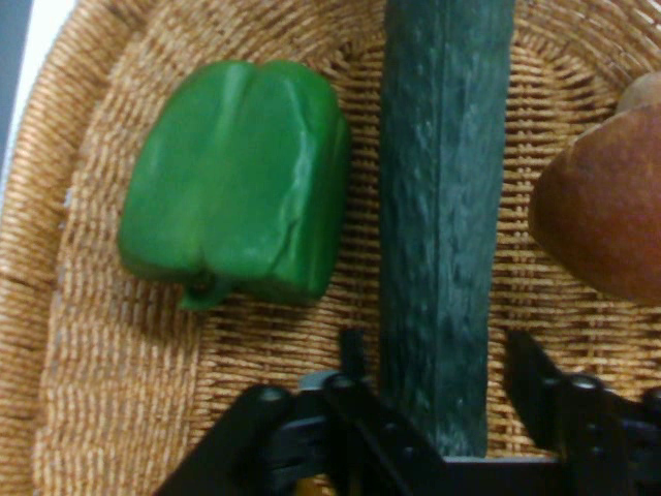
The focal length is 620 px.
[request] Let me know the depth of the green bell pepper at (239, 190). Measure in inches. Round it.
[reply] Roughly 8 in
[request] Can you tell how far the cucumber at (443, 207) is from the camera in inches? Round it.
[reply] Roughly 7 in
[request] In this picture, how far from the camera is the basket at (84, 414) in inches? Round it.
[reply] Roughly 9 in
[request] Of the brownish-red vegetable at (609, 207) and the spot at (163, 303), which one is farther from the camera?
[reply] The spot at (163, 303)
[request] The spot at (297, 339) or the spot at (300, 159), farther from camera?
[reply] The spot at (297, 339)
